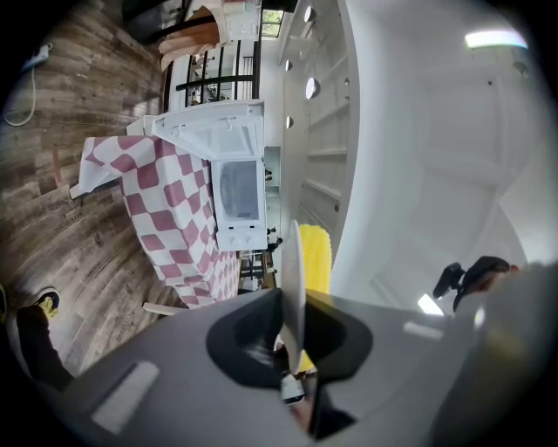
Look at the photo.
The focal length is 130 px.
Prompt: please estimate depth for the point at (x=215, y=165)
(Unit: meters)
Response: About 0.52 metres

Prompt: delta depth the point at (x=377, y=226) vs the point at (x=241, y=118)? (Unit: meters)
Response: About 1.69 metres

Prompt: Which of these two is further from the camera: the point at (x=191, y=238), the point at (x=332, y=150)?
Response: The point at (x=332, y=150)

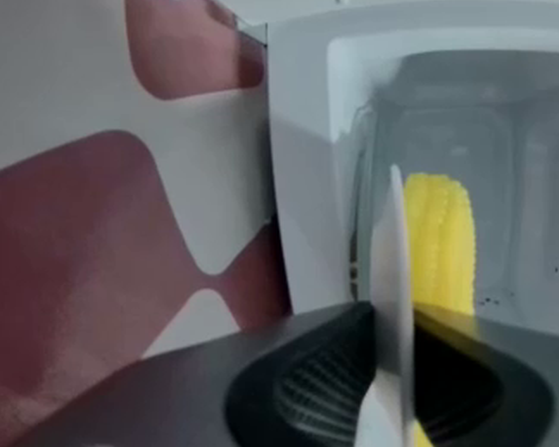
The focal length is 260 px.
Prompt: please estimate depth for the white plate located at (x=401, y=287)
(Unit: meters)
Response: About 0.08 metres

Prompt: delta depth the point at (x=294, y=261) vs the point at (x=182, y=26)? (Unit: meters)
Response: About 0.04 metres

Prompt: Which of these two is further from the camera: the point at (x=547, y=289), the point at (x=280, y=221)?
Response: The point at (x=547, y=289)

